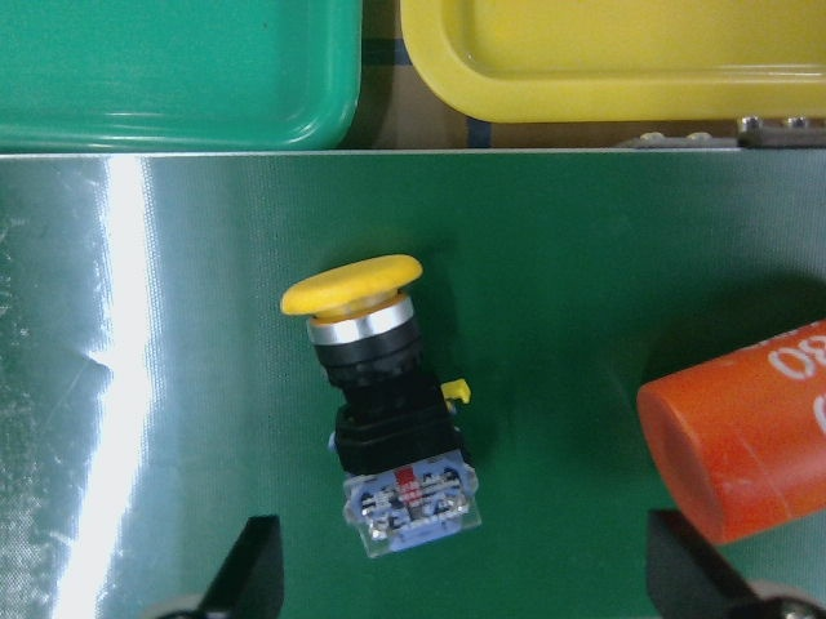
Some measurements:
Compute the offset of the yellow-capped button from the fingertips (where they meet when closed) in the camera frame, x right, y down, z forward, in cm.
[-2.0, -3.3, -0.2]

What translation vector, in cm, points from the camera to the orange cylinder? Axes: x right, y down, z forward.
[8.0, 3.1, 14.4]

